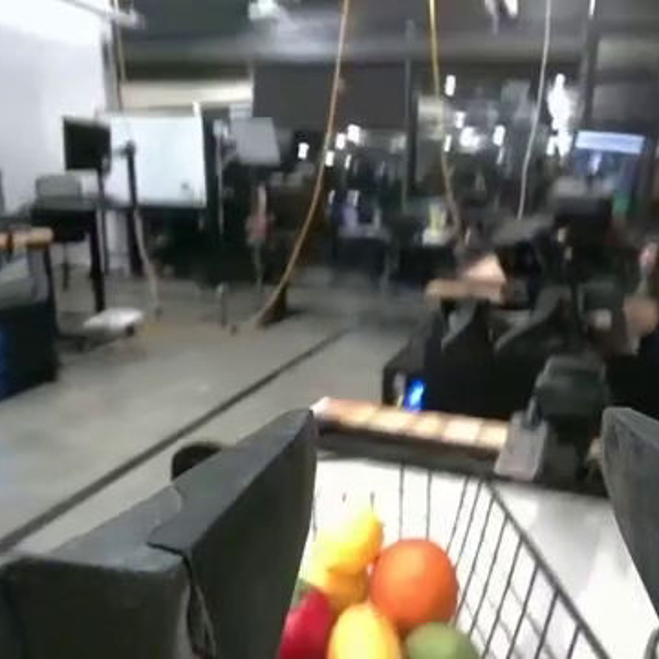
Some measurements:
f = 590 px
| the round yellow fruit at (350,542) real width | 0.054 m. |
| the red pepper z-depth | 0.420 m. |
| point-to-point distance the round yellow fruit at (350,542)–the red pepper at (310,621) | 0.064 m. |
